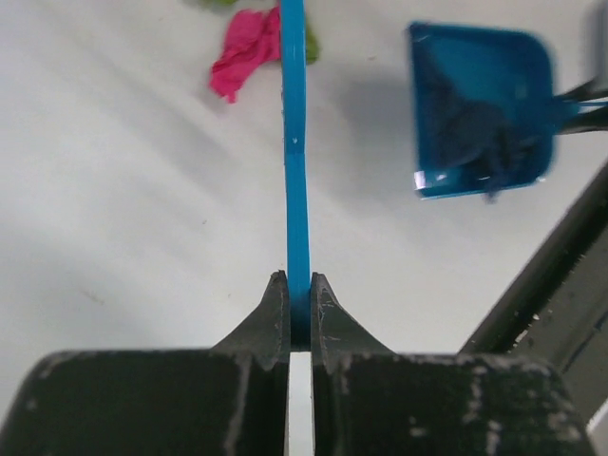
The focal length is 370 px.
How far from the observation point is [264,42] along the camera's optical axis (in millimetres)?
323

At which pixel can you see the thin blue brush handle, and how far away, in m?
(296,142), 0.137 m

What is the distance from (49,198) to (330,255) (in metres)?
0.26

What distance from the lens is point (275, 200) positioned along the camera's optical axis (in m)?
0.34

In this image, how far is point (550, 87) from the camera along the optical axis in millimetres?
284

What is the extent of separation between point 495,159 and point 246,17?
240 millimetres

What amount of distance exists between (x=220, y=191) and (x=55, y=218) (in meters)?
0.15

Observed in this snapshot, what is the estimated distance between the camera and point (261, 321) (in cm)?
9.4

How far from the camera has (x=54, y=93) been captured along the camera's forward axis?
1.052 ft

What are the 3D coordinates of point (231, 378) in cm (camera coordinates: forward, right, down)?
(3.4, -0.7, 1.4)

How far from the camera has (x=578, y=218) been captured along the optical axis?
376 millimetres

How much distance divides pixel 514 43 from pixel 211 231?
0.30 metres

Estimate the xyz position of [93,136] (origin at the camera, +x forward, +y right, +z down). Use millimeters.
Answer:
(326, -189, -84)

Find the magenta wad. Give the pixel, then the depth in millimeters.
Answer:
(245,52), 326 millimeters

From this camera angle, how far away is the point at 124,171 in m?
0.33

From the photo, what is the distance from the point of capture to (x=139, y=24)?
0.32 m

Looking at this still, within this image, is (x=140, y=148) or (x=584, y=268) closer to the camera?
(x=140, y=148)

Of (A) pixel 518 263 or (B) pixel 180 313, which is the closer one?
(B) pixel 180 313

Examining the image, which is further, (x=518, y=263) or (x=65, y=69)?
(x=518, y=263)
